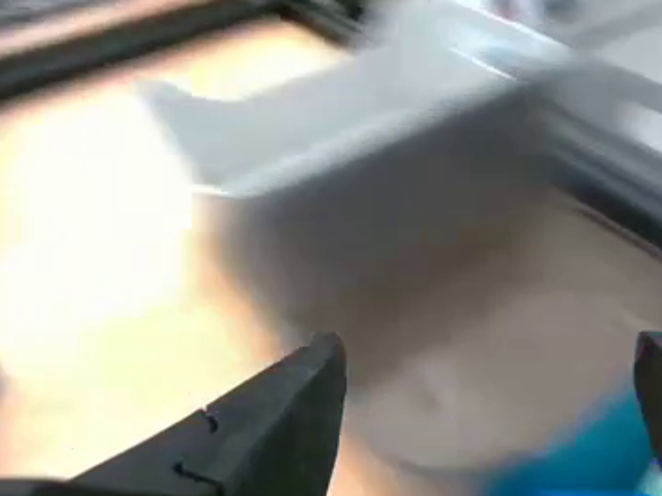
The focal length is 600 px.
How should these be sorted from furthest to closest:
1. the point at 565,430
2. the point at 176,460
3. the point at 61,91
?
the point at 61,91 > the point at 565,430 > the point at 176,460

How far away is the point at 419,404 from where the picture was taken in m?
0.247

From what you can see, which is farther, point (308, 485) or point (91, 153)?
point (91, 153)

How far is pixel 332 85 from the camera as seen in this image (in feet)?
1.241

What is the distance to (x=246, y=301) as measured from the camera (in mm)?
313

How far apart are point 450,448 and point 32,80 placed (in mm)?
480

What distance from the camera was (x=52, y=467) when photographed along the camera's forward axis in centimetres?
26.1

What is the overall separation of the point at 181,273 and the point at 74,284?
0.059m

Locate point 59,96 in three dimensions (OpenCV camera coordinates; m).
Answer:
(-0.222, -0.126, 0.543)

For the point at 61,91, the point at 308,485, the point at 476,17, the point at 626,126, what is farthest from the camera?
the point at 61,91

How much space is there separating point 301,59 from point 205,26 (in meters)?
0.115

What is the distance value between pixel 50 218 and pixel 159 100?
128 mm

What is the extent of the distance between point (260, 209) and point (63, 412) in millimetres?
133

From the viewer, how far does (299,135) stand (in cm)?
38.2

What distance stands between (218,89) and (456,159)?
11.28 inches

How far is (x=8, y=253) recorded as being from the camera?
38.1 cm

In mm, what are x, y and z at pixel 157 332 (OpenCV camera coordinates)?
(-82, 41, 308)

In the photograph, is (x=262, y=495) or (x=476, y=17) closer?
(x=262, y=495)

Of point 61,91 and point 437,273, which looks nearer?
point 437,273

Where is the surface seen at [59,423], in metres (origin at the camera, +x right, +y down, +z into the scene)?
(-0.115, 0.075, 0.278)

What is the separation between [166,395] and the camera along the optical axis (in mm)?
277

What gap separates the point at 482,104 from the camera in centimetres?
26.6

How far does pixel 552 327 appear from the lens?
10.29 inches
